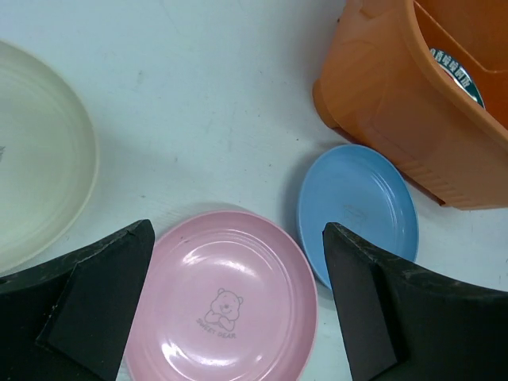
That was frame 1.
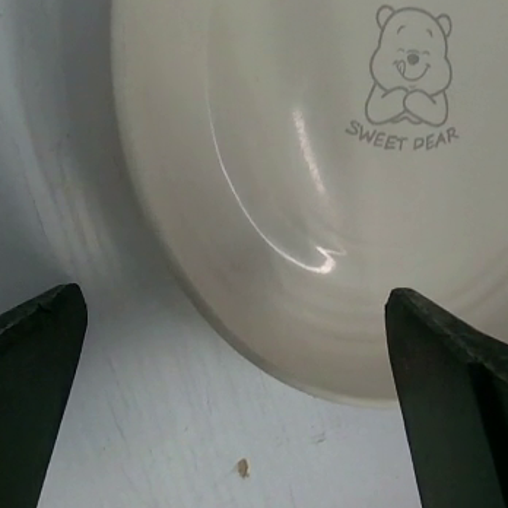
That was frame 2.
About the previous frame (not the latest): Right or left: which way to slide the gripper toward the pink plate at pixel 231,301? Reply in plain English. Relative to the gripper, the pink plate at pixel 231,301 is on the left.
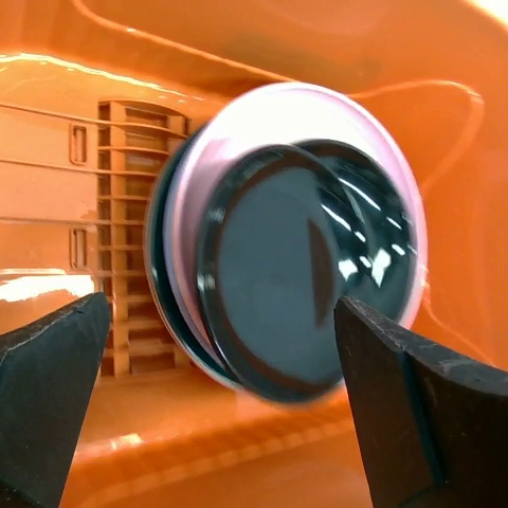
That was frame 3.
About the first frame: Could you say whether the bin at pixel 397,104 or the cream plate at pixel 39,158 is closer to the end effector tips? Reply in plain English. Given the bin at pixel 397,104 and the cream plate at pixel 39,158, the closer one to the gripper is the cream plate.
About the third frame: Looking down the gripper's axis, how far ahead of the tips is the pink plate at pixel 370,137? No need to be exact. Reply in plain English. Looking down the gripper's axis, the fingertips are behind the pink plate at pixel 370,137 by 0.17 meters.
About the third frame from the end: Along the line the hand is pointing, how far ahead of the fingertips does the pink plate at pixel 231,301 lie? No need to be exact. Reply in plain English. The axial distance from the jaws to the pink plate at pixel 231,301 is 0.03 meters.
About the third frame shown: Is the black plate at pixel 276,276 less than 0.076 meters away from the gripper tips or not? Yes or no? no
